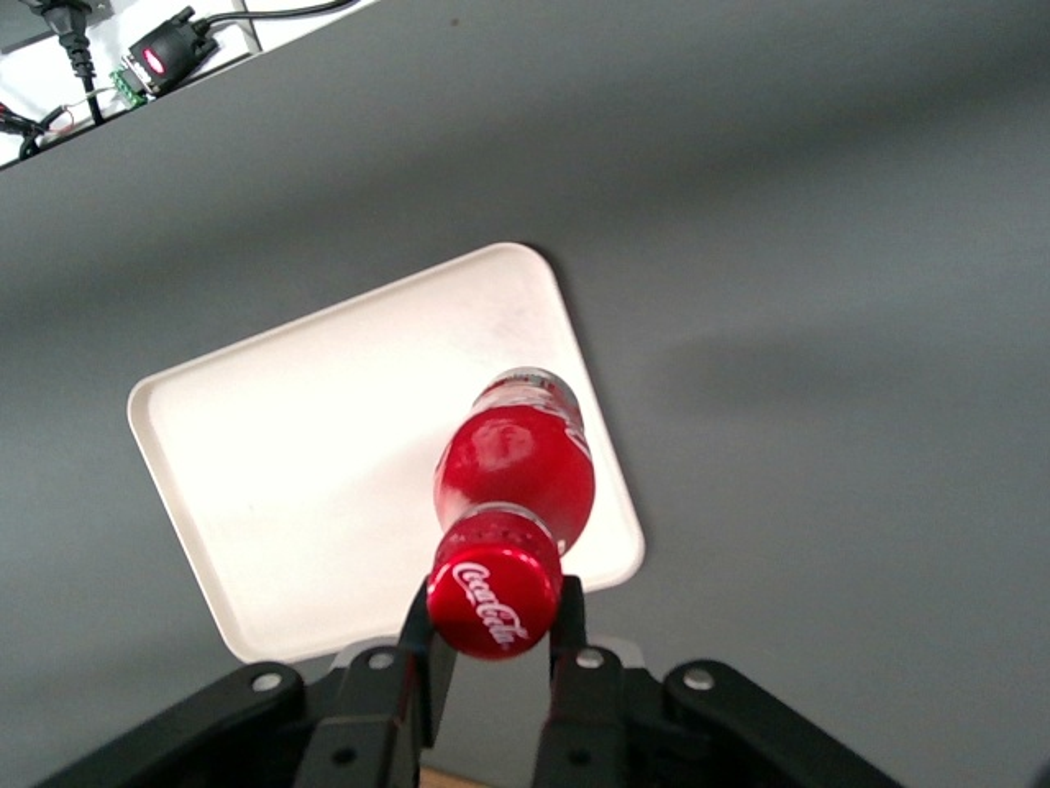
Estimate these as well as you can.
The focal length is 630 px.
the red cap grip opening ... 2.4 cm
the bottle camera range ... 16.7 cm
